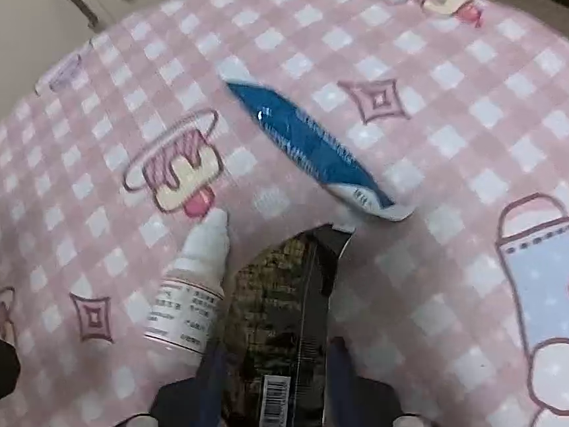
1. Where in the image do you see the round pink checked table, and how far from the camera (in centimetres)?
(472, 157), 14.4cm
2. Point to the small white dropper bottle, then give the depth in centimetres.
(189, 295), 13.6cm
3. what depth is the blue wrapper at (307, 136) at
15.2cm.
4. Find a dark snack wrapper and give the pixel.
(274, 328)
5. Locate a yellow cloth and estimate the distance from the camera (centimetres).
I'd need a view that shows the yellow cloth, and this one doesn't.
